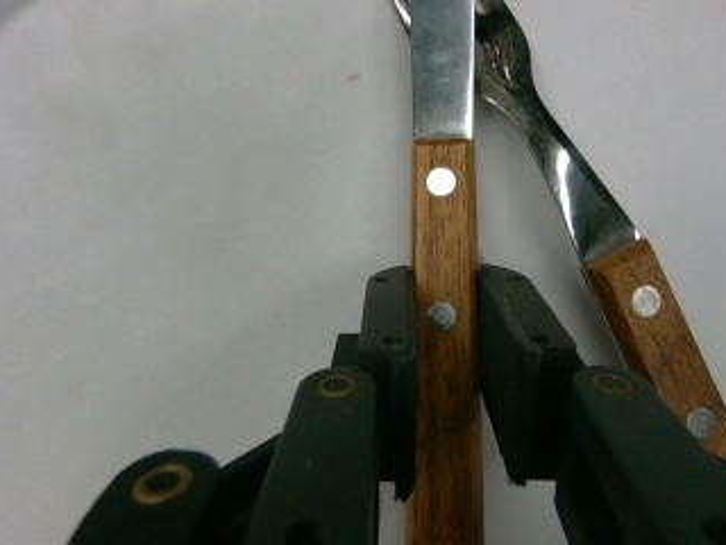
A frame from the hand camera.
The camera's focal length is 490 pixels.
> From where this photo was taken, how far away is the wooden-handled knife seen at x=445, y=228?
87 mm.
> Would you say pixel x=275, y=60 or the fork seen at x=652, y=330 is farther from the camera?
Pixel x=275, y=60.
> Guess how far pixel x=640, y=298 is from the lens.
92 mm.
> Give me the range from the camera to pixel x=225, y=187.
120 mm.
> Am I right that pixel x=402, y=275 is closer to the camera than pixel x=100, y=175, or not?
Yep.
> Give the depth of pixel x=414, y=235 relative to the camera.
89 mm.
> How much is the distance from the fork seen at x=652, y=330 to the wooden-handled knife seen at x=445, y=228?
46 mm.
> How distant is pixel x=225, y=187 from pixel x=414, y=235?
53 mm.
